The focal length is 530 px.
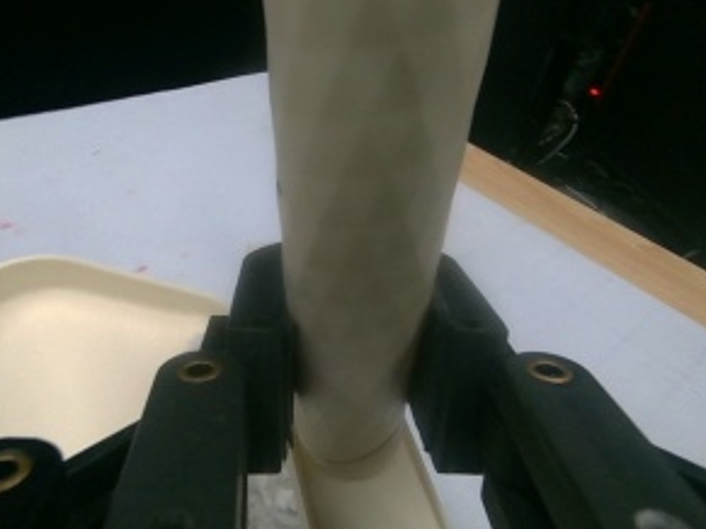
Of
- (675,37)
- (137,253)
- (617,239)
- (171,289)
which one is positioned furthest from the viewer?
(675,37)

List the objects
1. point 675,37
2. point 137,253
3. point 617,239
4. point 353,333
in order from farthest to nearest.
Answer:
point 675,37
point 617,239
point 137,253
point 353,333

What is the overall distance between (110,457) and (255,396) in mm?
22

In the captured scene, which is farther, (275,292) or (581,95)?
(581,95)

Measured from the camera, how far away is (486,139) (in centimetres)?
150.2

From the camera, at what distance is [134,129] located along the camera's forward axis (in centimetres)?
36.5

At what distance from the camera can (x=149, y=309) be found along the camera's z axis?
0.233m

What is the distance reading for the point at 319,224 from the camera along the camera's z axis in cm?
6.8

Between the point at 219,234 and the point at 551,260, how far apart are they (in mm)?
198

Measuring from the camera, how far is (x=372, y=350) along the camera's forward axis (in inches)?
3.22

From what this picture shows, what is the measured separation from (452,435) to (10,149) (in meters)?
0.344

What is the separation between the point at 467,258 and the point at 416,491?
0.726 ft

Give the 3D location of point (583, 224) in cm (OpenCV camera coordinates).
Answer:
(16.8, -2.9, 40.5)

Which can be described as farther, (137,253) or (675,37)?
(675,37)

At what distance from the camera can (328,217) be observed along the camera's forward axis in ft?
0.219

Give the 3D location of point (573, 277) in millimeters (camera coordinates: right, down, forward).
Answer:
(128, 8, 321)

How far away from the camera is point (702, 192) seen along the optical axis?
1547 mm

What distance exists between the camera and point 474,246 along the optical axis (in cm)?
32.7

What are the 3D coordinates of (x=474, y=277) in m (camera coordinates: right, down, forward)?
(0.067, 0.008, 0.303)

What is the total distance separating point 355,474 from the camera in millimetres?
108

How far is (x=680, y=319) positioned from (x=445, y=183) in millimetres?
298

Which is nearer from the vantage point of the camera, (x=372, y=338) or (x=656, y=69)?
(x=372, y=338)

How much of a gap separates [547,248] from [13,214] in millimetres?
311
